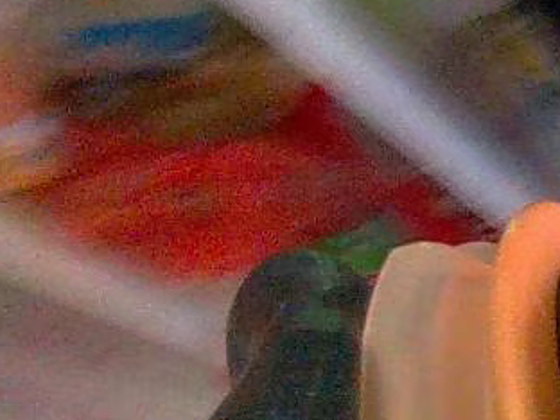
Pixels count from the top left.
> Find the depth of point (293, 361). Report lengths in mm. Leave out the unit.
73
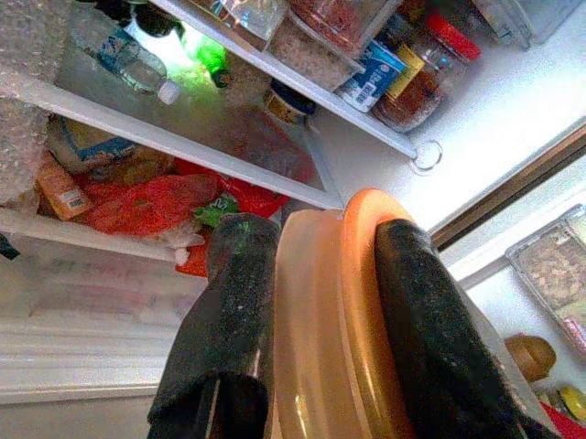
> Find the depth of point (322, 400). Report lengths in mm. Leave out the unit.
67
